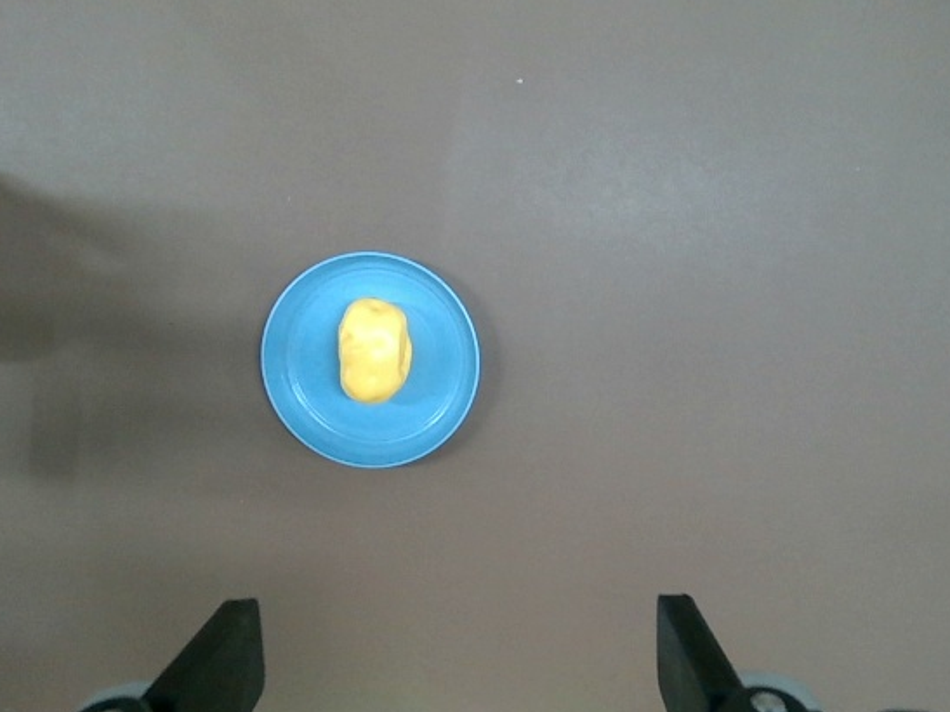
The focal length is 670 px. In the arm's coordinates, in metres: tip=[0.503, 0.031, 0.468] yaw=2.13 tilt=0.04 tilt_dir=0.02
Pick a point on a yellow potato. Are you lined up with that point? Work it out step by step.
Yellow potato: at (374, 342)
Spot straight below the gripper: (498, 352)
Gap right in the image ≈ -0.105 m
Gap up in the image ≈ 0.017 m
Image right, in the arm's axes = (cos(yaw), sin(yaw)) = (cos(2.13), sin(2.13)) = (-0.531, 0.848)
Image up, in the arm's axes = (-sin(yaw), cos(yaw)) = (-0.848, -0.531)
Move = gap right × image right + gap up × image up = -0.105 × (-0.531, 0.848) + 0.017 × (-0.848, -0.531) = (0.041, -0.098) m
Goal = tip + move = (0.503, 0.031) + (0.041, -0.098) = (0.544, -0.067) m
Distance to move = √(0.041² + (-0.098)²) = 0.106 m
Lined up (within 0.02 m)? 0.106 ≥ 0.02, so no
